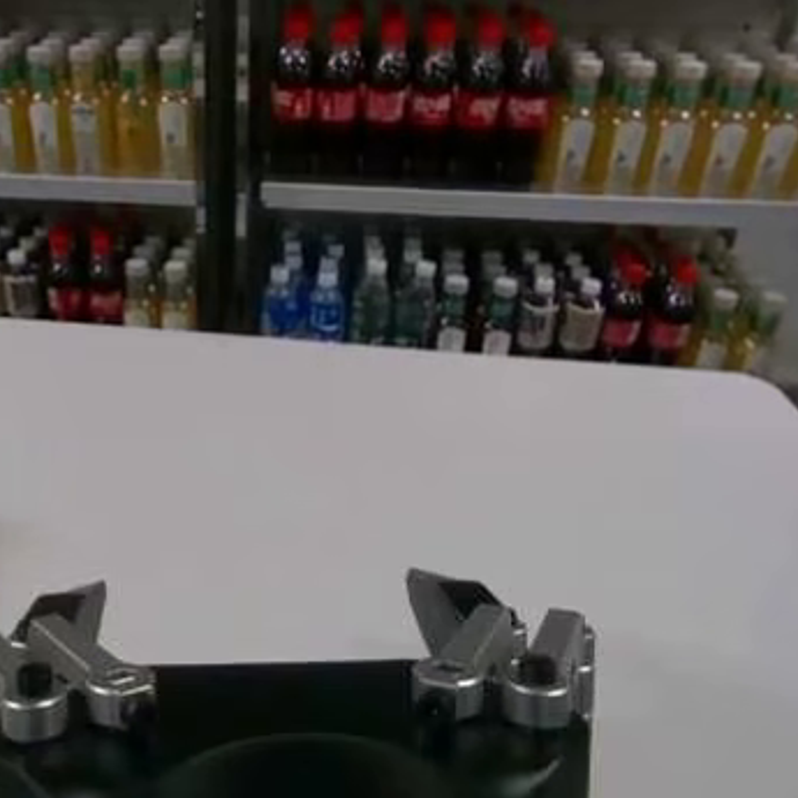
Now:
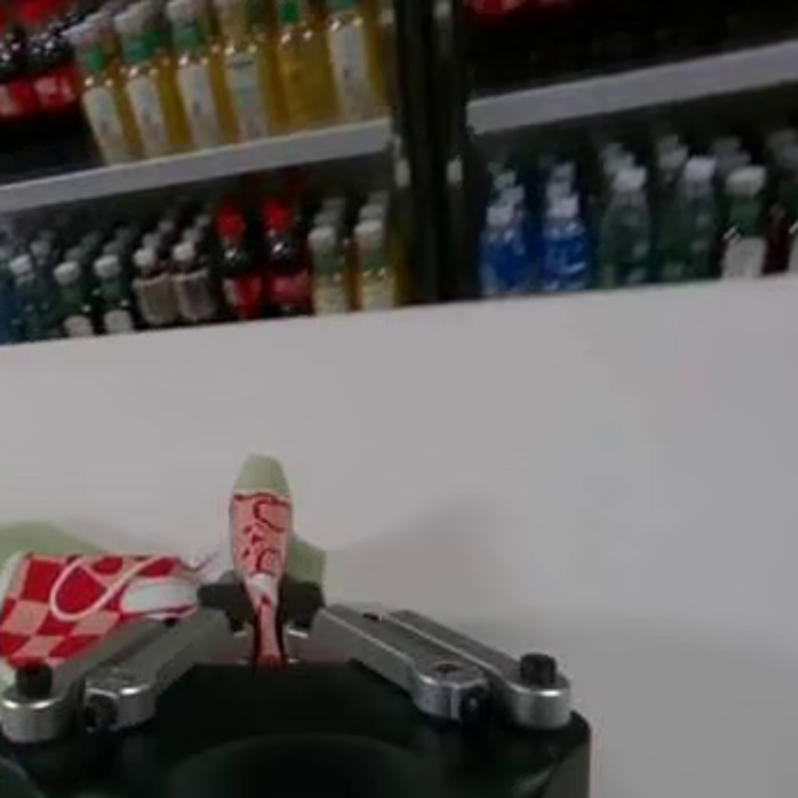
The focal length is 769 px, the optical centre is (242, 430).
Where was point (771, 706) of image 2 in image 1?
[188, 530]
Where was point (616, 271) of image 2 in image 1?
[361, 336]
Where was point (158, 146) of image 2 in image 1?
[5, 164]
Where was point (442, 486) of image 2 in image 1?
[89, 427]
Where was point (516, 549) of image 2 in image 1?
[111, 460]
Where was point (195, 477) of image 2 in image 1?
out of view
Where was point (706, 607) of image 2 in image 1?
[186, 492]
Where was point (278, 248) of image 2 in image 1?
[99, 269]
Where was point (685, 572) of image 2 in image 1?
[186, 477]
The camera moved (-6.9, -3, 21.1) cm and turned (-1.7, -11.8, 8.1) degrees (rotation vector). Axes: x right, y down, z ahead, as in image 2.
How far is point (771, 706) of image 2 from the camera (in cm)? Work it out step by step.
Match in image 1: (188, 530)
Lens distortion: small
With the camera's turn undone = (188, 530) rotated by (1.7, 11.8, -8.1) degrees = (360, 503)
Parallax in x = 360 − 771 = -411 px
Pixels from centre = 360 − 242 = 118 px
Depth = (focal length × move right − pixels from centre × move ahead) / parallax = (769 × (-6.9) − 118 × 21.1) / (-411) = (-5306.1 − 2489.8) / (-411) = -7795.9 / (-411) = 19.0 cm
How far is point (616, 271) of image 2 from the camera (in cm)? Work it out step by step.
Match in image 1: (361, 336)
Lens distortion: small
With the camera's turn undone = (361, 336) rotated by (1.7, 11.8, -8.1) degrees = (514, 279)
Parallax in x = 514 − 616 = -102 px
Pixels from centre = 514 − 242 = 272 px
Depth = (focal length × move right − pixels from centre × move ahead) / parallax = (769 × (-6.9) − 272 × 21.1) / (-102) = (-5306.1 − 5739.2) / (-102) = -11045.3 / (-102) = 108.3 cm
